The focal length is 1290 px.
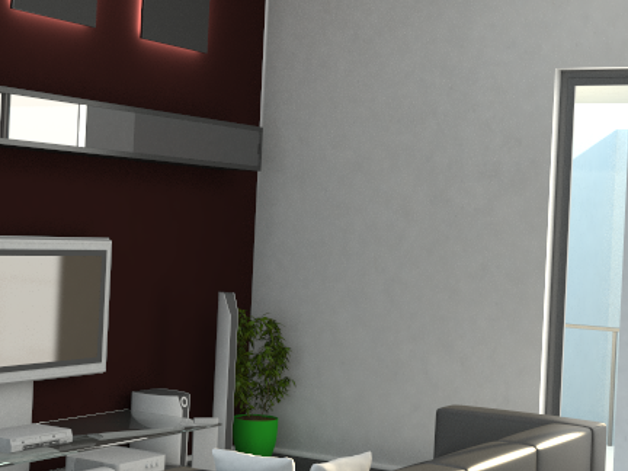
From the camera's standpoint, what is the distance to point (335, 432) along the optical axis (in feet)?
29.4

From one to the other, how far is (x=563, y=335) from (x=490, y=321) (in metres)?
0.48

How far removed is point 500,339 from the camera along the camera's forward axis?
8.32 metres

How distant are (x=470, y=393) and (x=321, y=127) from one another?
2.13 metres

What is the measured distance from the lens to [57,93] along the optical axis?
7.56 meters

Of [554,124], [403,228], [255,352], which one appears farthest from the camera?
[255,352]

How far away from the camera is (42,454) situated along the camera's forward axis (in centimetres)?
651

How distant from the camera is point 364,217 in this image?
8.87 metres

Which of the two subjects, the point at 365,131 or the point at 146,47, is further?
the point at 365,131

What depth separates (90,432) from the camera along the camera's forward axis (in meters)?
7.21

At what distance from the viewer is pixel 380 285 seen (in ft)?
28.9

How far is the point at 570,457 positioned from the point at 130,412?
2928mm

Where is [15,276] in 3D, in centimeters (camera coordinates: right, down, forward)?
(-162, 22, 707)

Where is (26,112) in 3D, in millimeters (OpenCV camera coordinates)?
(-1532, -657, 6948)

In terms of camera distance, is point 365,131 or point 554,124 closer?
point 554,124

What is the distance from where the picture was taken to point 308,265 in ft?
29.9

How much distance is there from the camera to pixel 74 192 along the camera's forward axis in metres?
7.73

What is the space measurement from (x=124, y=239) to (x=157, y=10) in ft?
4.80

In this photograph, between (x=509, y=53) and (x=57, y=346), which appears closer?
(x=57, y=346)

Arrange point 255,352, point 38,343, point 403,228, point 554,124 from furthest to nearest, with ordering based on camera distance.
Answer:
point 255,352 > point 403,228 > point 554,124 > point 38,343

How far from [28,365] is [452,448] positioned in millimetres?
2380

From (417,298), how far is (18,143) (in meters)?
3.00

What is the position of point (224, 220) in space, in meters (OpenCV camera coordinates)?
(-0.62, -0.11, 9.02)
